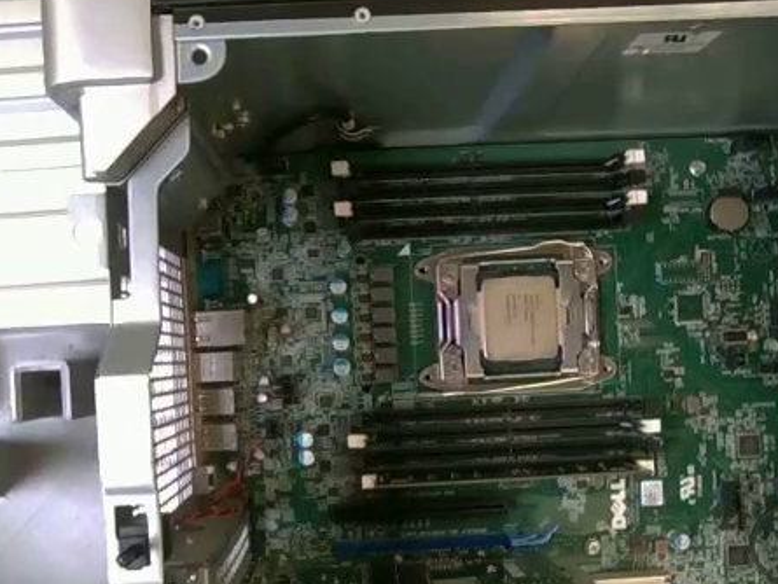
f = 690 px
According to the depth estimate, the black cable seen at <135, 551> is 20.9cm from the camera.
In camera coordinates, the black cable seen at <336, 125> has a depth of 32.2cm.
